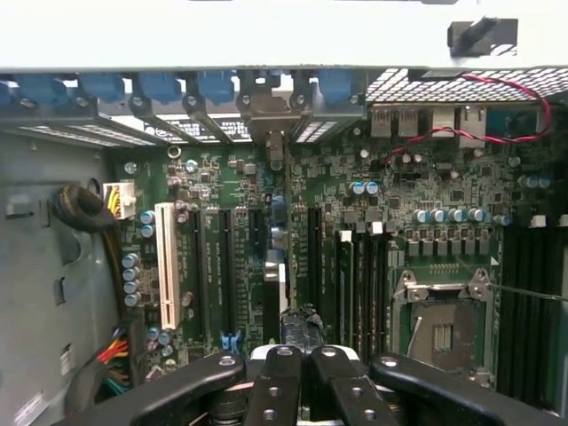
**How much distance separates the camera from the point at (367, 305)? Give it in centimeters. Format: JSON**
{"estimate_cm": 25.2}

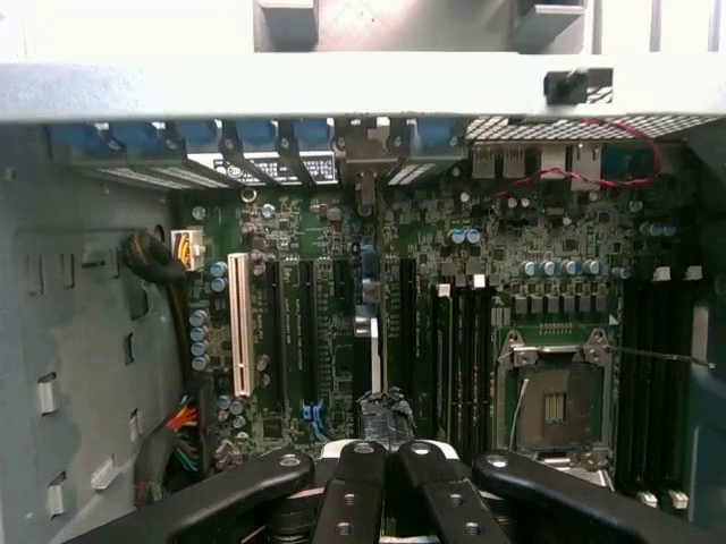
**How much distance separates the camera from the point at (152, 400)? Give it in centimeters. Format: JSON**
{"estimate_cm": 24.0}

